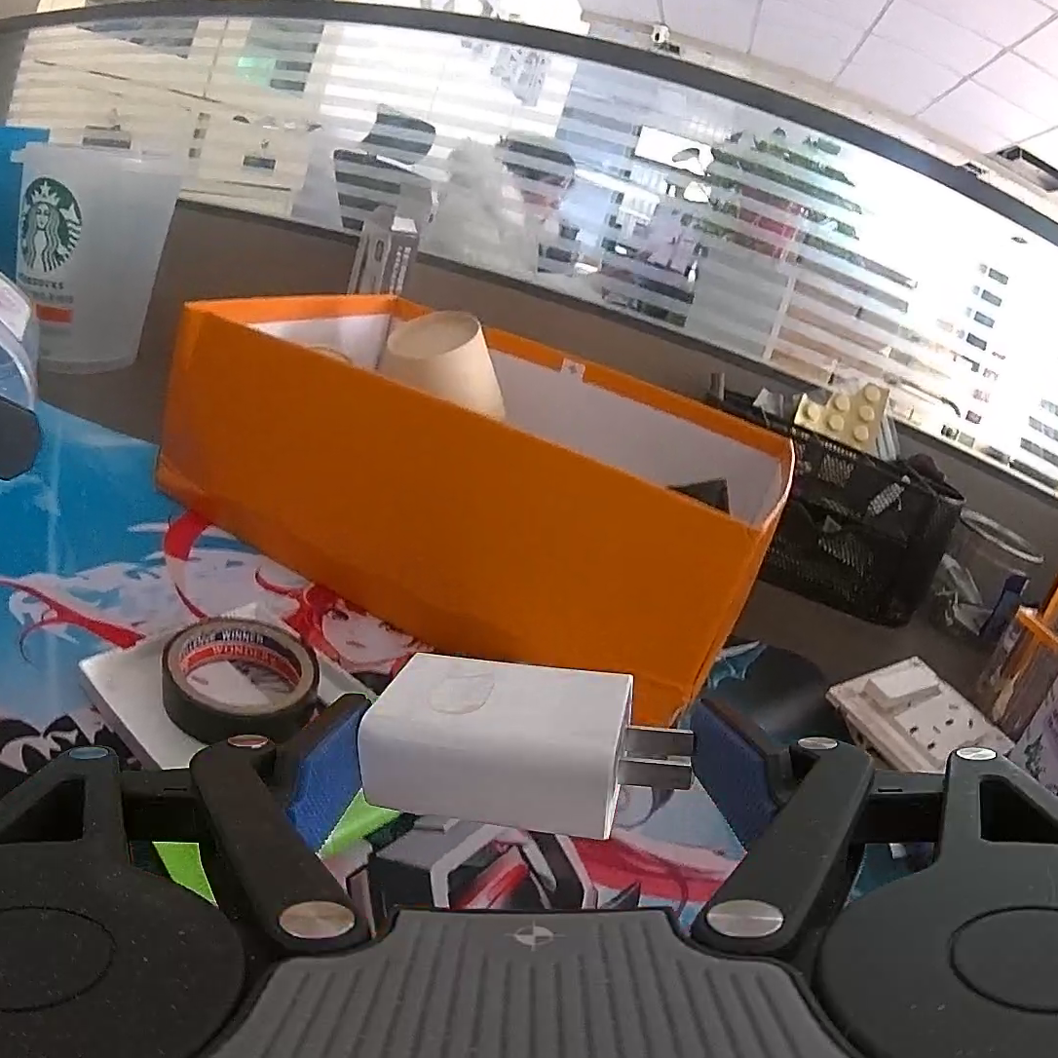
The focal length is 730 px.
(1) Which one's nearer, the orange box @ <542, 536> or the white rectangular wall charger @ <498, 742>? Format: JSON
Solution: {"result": "white rectangular wall charger"}
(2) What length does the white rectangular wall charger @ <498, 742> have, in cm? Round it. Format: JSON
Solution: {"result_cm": 6}
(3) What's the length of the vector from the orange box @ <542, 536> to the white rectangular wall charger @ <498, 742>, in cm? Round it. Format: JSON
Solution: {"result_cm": 15}
